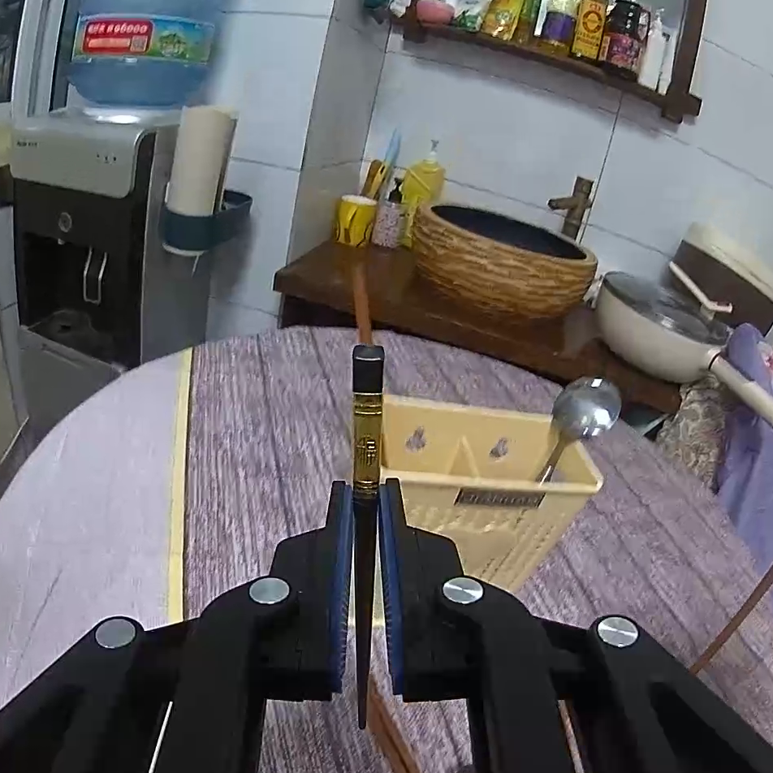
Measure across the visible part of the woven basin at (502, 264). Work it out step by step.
Physical size ≈ 34.0 cm
Edges: (413, 236), (585, 292)
Apparent size = sqrt((585 - 413)^2 + (292 - 236)^2) = 181 px
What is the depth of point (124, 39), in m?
0.58
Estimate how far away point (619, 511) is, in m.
0.48
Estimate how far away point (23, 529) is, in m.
0.31
